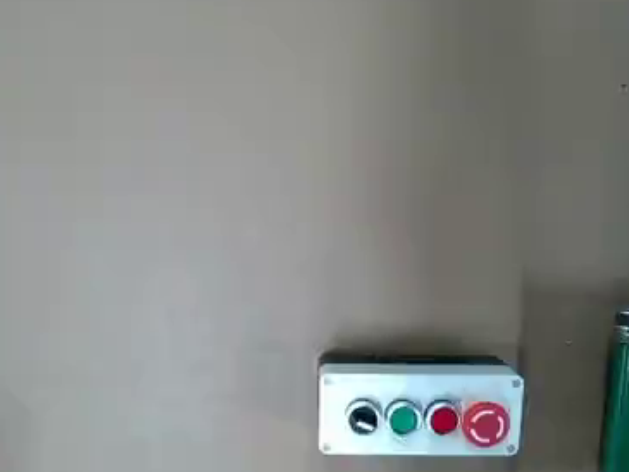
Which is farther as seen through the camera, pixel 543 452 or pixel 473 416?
pixel 543 452

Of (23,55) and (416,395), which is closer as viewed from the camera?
(416,395)

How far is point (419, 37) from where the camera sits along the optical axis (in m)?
0.594

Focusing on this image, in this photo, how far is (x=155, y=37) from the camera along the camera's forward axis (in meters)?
0.592

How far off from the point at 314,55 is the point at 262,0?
0.206 feet

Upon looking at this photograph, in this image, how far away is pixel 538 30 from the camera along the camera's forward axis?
59.5 cm

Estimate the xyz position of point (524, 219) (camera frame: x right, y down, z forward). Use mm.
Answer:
(187, -13, 606)

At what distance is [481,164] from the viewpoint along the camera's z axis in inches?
23.71

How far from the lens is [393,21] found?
0.593m

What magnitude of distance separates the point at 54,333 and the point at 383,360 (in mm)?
306

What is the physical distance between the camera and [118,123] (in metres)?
0.596

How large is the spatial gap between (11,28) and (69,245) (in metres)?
0.191

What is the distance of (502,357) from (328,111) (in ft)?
0.899

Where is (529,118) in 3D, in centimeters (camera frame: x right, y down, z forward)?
(18.7, -10.1, 60.0)

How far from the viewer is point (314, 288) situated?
609 mm

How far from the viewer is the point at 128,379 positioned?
61.3 centimetres
